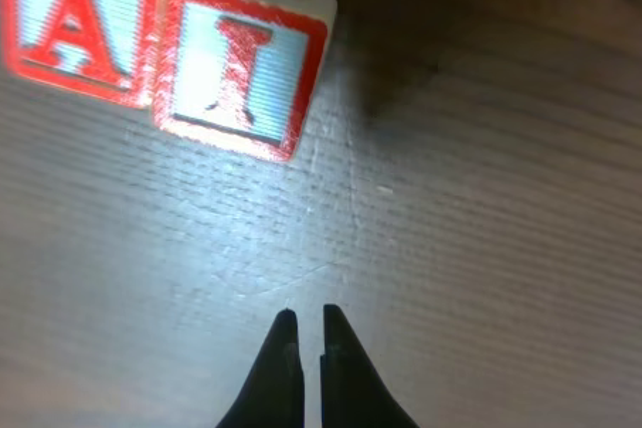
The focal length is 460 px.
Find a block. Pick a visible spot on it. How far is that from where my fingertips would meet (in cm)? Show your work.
Where the fingertips would meet: at (296, 345), depth ≈ 9.5 cm
Block: at (247, 21), depth ≈ 7.9 cm
Ahead = object depth - fingertip depth = 7.9 - 9.5 = -1.6 cm
Right of the fingertips ≈ -0.8 cm
Down from the fingertips ≈ -6.1 cm
Straight-line distance = √(ahead² + right² + down²) = √((-1.6)² + (-0.8)² + (-6.1)²) = 6.4 cm
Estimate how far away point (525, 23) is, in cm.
10.3
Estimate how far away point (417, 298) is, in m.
0.144
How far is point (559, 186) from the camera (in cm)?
12.1
